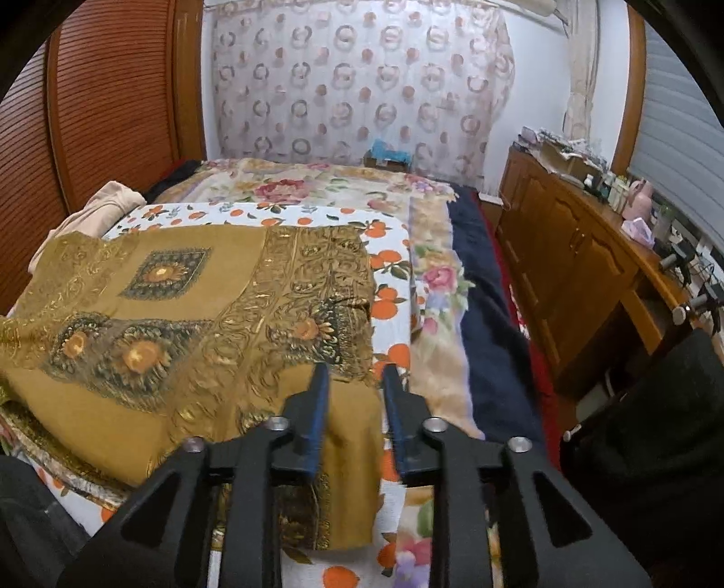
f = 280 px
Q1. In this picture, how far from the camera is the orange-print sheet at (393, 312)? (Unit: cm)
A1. 25.3 centimetres

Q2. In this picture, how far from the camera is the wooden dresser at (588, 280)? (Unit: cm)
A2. 84.4 centimetres

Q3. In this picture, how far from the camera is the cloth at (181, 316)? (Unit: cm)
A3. 22.2 centimetres

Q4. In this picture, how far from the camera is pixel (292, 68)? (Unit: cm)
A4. 148.3 centimetres

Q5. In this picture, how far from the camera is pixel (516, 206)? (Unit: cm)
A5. 160.4 centimetres

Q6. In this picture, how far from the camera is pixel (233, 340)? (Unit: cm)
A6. 20.3 centimetres

